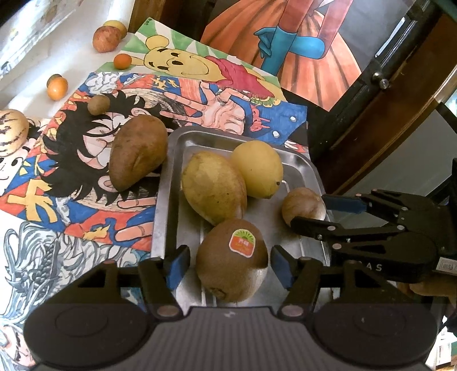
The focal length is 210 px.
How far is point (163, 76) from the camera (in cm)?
27.5
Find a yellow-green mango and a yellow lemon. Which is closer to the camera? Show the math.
Yellow-green mango: pixel (213, 188), depth ≈ 16.5 cm
Yellow lemon: pixel (257, 168), depth ≈ 19.4 cm
Depths: 16.5 < 19.4
Closer to the camera: yellow-green mango
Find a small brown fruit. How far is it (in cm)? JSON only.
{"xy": [98, 104], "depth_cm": 19.9}
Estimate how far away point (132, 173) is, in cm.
16.5
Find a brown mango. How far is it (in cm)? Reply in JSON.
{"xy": [138, 155], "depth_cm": 16.1}
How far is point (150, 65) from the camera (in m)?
0.320
